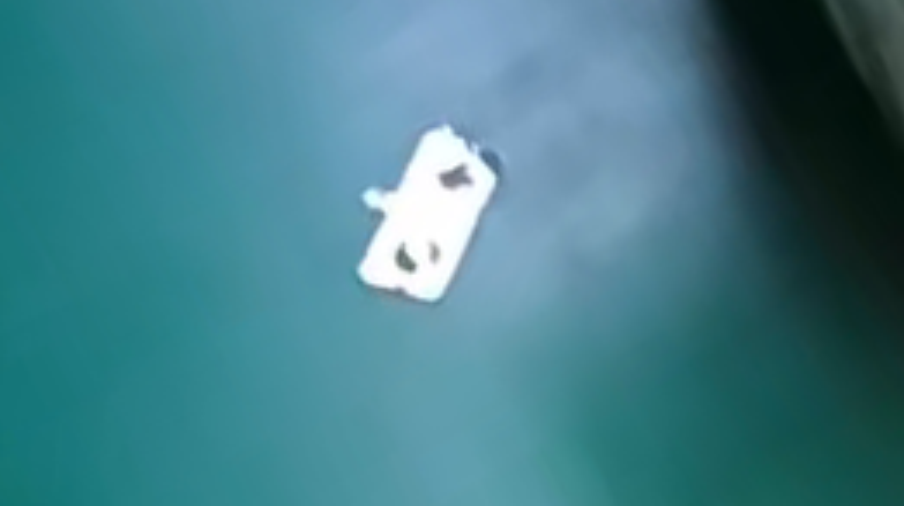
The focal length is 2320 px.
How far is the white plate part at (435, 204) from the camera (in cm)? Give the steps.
Endpoints: (455, 129), (382, 293)
Real size ≈ 2.7 cm
Size in pixels = √((455 − 382)² + (293 − 129)²) = 180 px
Depth = focal length × real size ÷ size in pixels = 2320 × 2.7 ÷ 180 = 34.8 cm
